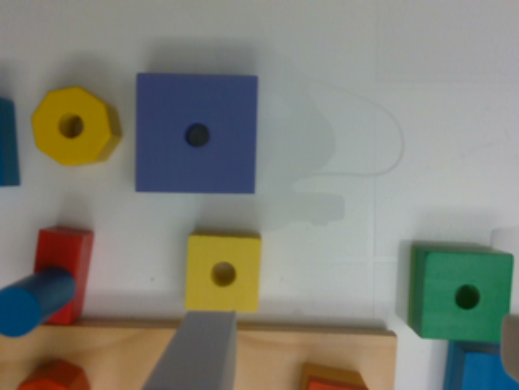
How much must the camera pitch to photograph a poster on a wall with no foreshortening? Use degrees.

87°

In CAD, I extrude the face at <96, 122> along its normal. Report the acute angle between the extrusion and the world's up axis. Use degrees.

2°

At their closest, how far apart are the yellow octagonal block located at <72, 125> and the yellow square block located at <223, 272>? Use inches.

3.1 in

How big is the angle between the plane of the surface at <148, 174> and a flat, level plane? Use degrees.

2°

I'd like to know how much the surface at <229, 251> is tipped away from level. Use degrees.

3°

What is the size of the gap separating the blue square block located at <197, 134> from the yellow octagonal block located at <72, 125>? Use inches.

0.6 in

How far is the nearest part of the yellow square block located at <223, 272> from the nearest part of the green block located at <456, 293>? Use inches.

4.3 in

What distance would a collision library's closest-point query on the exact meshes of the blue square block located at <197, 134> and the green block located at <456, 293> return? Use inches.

4.7 in

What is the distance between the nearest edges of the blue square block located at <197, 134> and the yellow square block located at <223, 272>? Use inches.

1.1 in

